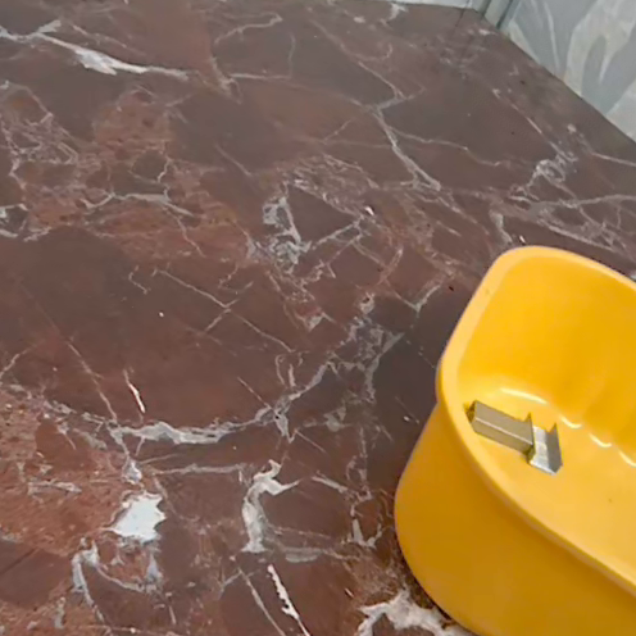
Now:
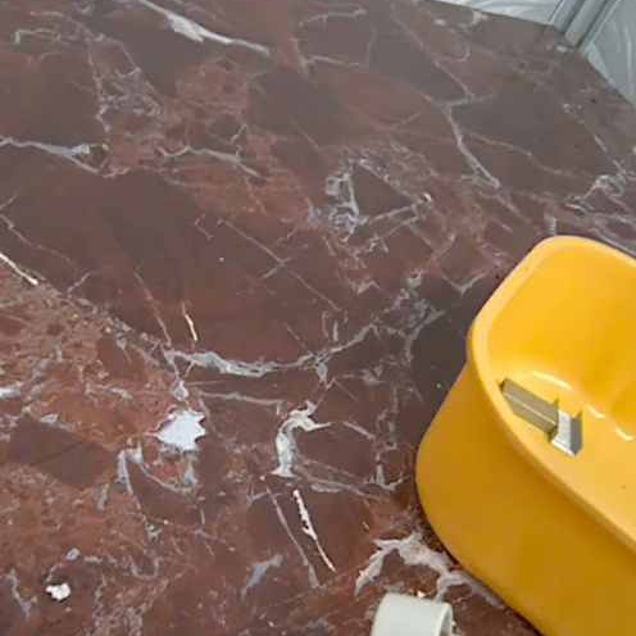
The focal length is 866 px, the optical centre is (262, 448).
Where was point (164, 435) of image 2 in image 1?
[121, 527]
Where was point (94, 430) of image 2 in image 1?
[42, 536]
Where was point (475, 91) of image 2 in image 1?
[403, 89]
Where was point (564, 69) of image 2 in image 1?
[489, 53]
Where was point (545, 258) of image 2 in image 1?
[504, 276]
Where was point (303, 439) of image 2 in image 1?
[271, 504]
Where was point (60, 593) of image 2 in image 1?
out of view
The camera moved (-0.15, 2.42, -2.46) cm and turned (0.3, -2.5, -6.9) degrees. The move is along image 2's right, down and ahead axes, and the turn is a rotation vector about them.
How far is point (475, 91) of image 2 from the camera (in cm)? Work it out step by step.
In image 1: (403, 89)
Lens distortion: small, but non-square pixels can throw off triangulation
Depth by eye ≈ 61.4 cm
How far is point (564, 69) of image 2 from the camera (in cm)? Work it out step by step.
In image 1: (489, 53)
Lens distortion: small, but non-square pixels can throw off triangulation
Depth by eye ≈ 72.9 cm
